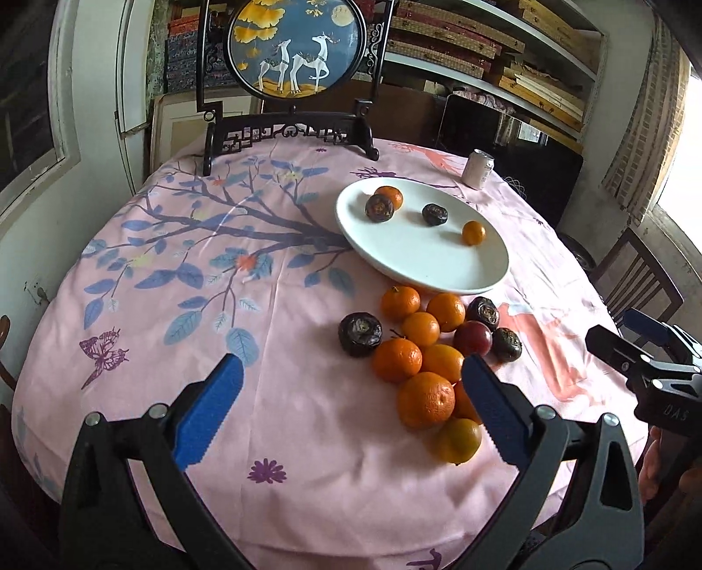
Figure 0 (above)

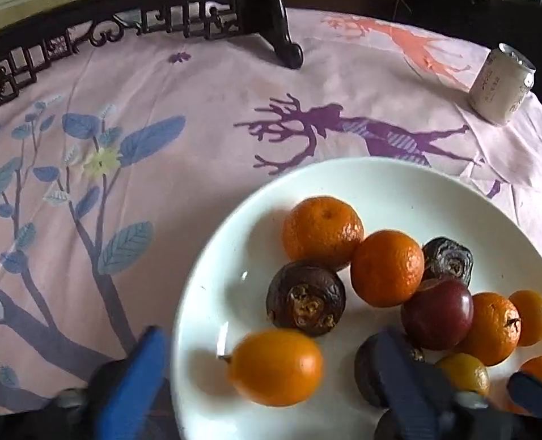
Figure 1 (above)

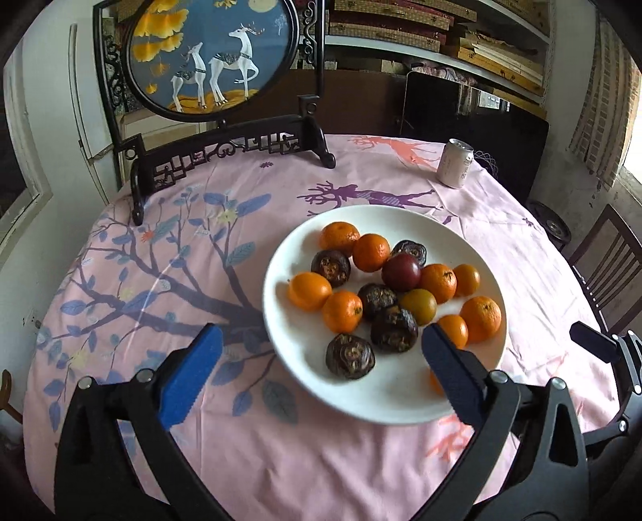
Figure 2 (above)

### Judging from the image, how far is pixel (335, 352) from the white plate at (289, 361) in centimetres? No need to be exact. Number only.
4

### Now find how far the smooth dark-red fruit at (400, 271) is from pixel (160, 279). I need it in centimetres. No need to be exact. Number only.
27

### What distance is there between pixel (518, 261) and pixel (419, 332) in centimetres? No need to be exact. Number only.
23

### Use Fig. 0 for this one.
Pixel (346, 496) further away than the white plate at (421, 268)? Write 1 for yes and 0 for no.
0

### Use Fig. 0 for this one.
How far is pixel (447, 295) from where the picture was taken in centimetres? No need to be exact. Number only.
25

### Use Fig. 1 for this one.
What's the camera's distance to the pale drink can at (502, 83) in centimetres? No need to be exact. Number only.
31

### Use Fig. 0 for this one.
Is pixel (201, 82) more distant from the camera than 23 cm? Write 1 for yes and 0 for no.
1

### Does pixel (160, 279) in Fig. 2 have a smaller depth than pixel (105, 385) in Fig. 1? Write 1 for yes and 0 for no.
0

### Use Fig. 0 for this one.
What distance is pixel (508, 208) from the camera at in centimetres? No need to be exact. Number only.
52

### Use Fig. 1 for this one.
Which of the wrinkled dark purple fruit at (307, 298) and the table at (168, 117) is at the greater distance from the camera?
table

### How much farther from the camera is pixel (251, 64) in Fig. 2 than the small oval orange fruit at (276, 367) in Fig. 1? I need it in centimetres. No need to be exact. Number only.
18

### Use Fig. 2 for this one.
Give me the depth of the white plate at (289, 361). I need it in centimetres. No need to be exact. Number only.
17

